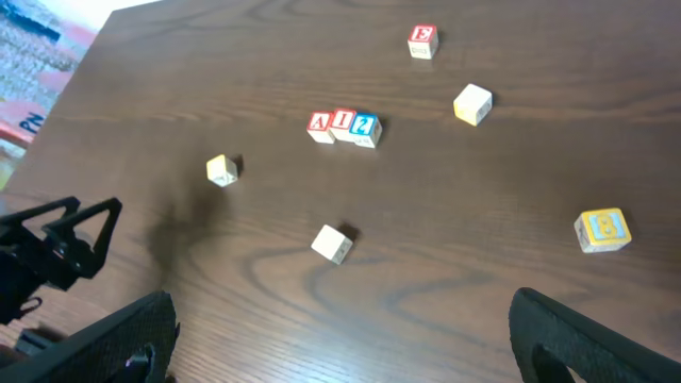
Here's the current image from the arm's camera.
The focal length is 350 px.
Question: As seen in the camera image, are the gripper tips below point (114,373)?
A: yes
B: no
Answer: B

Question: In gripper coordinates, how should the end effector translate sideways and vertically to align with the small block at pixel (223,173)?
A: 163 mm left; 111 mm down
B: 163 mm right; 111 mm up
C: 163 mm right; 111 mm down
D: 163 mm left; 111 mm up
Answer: A

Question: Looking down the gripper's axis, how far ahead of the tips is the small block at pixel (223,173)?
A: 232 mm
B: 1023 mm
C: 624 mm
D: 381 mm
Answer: D

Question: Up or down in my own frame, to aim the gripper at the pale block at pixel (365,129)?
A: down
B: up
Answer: A

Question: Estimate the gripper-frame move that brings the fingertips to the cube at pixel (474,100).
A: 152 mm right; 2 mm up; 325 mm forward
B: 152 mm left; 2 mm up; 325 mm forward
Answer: A

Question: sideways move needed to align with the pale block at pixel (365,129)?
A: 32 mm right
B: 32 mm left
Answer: A

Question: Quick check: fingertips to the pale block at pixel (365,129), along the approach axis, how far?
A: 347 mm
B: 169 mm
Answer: A

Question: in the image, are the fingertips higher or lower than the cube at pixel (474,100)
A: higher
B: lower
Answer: B

